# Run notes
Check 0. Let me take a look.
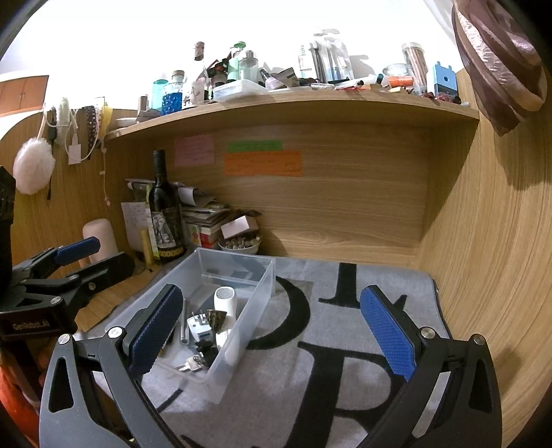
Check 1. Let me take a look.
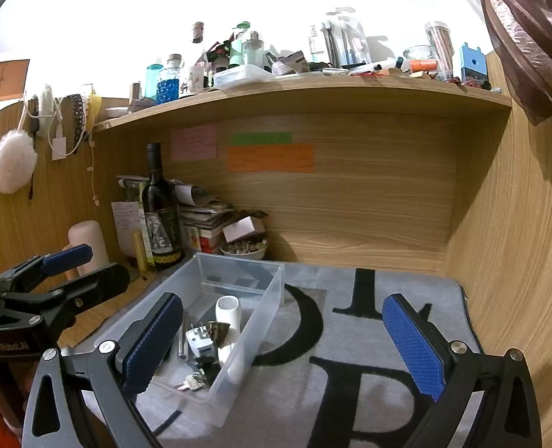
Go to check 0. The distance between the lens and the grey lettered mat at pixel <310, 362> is 24.5 cm.
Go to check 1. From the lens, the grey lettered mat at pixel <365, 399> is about 20.3 cm away.
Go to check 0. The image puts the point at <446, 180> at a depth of 30.6 cm.
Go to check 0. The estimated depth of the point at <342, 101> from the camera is 24.3 cm.
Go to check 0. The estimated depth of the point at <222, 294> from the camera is 33.4 cm.
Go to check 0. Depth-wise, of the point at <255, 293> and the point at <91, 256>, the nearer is the point at <255, 293>.
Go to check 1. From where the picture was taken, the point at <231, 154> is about 55.3 cm away.
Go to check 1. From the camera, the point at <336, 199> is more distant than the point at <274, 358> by 22.8 cm.
